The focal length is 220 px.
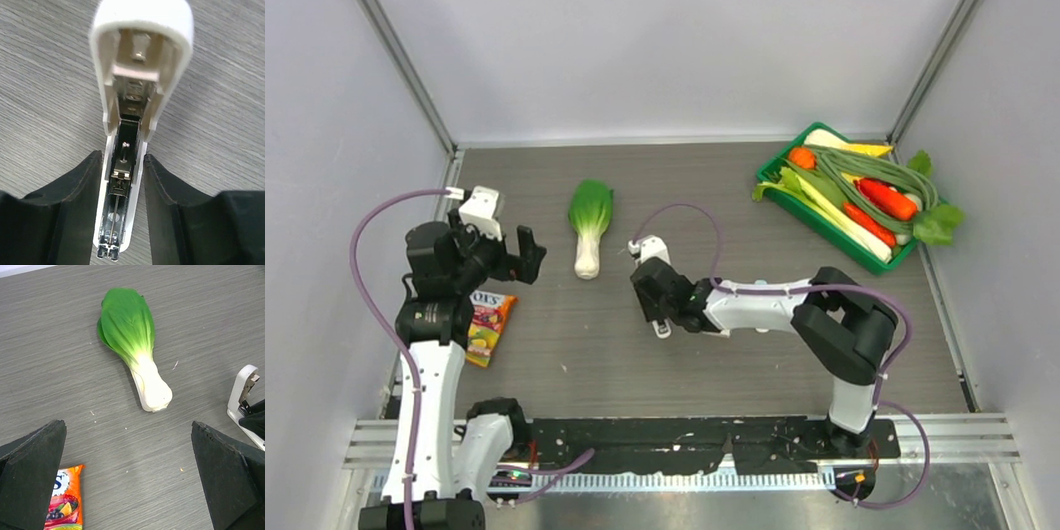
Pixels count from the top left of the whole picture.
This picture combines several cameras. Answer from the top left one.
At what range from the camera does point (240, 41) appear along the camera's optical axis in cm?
16.0

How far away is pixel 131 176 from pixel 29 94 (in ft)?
0.33

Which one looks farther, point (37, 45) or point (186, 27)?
point (37, 45)

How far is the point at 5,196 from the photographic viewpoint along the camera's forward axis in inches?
1.51

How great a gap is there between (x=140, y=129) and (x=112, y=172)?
0.03 m

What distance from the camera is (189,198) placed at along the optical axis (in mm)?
74

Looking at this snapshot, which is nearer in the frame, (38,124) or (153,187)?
(153,187)

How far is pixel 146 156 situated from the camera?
0.14 meters

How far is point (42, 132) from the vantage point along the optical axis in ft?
0.55

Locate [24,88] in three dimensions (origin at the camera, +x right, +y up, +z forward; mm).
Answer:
(-84, 34, 165)

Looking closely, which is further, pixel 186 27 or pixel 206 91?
pixel 206 91

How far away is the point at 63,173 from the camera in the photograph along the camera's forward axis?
17.0 cm

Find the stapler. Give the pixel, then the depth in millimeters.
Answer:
(138, 55), 65 millimeters

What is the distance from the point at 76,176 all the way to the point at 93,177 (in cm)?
1.8

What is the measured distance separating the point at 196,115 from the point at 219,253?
0.13 m

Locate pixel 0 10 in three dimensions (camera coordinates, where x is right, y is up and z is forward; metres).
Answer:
(-0.100, 0.093, 0.159)

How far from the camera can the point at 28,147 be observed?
0.17m

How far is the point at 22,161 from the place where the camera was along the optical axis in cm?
17.0
